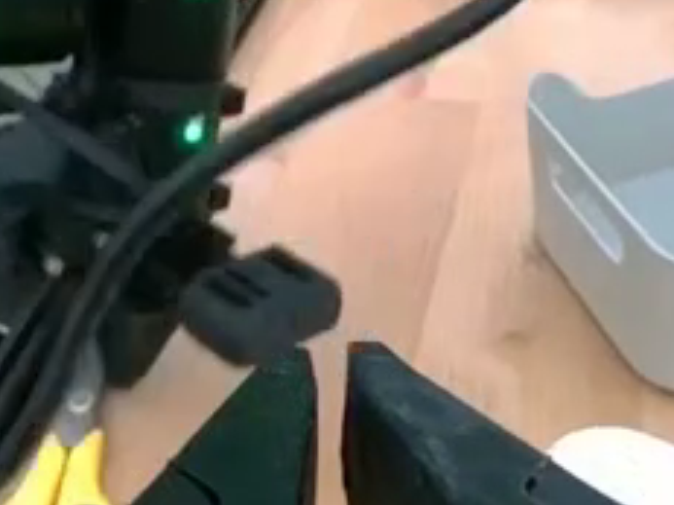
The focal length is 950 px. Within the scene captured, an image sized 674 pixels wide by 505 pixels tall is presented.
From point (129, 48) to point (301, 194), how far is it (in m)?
0.19

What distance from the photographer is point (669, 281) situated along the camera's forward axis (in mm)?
361

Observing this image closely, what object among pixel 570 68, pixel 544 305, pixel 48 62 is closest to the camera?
pixel 48 62

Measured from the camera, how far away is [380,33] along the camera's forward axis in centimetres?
60.1

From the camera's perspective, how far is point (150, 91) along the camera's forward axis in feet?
1.09

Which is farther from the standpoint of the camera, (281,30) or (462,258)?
(281,30)

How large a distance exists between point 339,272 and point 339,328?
1.39 inches

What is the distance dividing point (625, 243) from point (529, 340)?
7.6cm

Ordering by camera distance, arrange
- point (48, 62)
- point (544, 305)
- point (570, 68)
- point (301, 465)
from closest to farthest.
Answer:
point (301, 465) < point (48, 62) < point (544, 305) < point (570, 68)

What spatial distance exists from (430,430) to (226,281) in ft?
0.87

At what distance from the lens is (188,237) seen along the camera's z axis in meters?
0.36

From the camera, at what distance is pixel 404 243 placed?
474 millimetres

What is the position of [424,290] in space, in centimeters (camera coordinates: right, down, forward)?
(4.0, 1.7, 45.3)

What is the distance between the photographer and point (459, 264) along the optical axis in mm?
462

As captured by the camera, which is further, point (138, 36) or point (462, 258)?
point (462, 258)

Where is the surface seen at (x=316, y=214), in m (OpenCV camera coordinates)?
(-0.012, -0.020, 0.493)

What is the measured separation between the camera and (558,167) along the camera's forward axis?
0.41 metres

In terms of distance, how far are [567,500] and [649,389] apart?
0.36 metres

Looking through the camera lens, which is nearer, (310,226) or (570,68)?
(310,226)

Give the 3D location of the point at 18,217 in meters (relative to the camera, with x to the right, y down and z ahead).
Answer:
(-0.111, -0.012, 0.321)

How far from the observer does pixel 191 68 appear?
336mm

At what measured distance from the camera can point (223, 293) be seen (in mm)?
340

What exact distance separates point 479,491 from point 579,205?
0.34 meters
